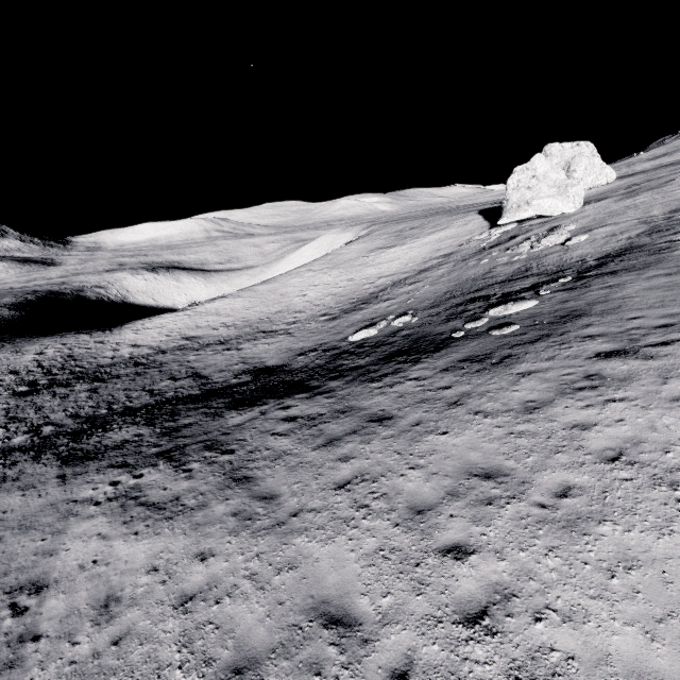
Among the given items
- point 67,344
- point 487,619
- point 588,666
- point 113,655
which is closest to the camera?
point 588,666

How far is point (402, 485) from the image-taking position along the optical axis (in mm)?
8156

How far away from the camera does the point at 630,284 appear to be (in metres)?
13.8

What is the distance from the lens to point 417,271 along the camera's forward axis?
34.9m

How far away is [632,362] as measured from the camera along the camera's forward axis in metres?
9.09

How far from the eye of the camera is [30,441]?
19.3m

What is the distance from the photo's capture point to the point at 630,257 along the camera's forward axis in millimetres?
16750

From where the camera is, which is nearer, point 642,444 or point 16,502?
point 642,444

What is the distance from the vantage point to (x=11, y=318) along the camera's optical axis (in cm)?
6894

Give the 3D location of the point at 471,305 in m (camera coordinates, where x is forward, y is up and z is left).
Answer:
(19.30, 1.96, -7.45)

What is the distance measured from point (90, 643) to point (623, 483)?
36.4 ft

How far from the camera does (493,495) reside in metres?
7.04

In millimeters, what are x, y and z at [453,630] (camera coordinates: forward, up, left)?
(5242, -4480, -1745)

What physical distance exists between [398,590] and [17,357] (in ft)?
163

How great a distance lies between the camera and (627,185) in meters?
34.9

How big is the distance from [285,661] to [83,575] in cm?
680

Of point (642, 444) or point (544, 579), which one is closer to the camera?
point (544, 579)

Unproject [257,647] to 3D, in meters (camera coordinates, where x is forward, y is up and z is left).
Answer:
(5.96, -5.40, 1.44)

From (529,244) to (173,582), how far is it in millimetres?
28389

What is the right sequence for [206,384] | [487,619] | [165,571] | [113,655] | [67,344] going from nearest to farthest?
[487,619] → [113,655] → [165,571] → [206,384] → [67,344]

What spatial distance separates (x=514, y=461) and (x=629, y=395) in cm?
332

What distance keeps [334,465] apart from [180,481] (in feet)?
19.4

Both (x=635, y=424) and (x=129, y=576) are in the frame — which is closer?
(x=635, y=424)
